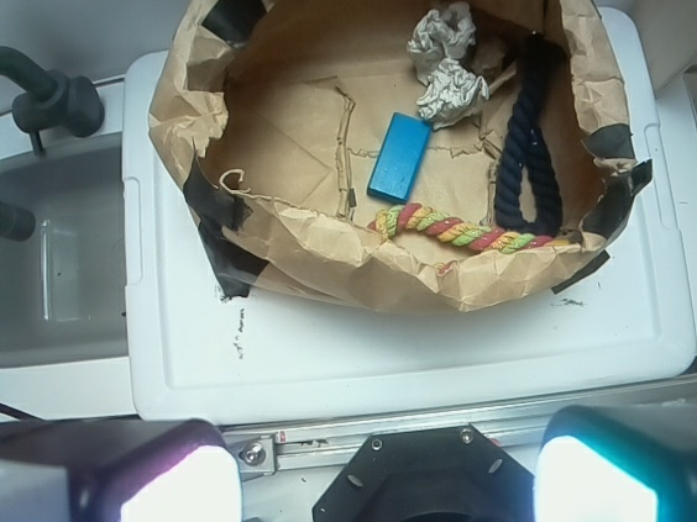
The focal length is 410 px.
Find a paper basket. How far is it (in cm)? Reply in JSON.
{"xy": [185, 121], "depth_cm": 20.1}
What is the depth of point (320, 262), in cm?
19.1
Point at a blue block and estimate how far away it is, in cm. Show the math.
Pixel: (399, 157)
Endpoints: (385, 200), (414, 117)
Span in the image = √((414 − 385)² + (200 − 117)²) = 88 px
Actual span ≈ 6.4 cm
Depth = focal length × actual span / span in the image = 410 × 6.4 / 88 = 29.8 cm
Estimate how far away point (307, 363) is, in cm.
28.8
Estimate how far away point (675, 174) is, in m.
0.293
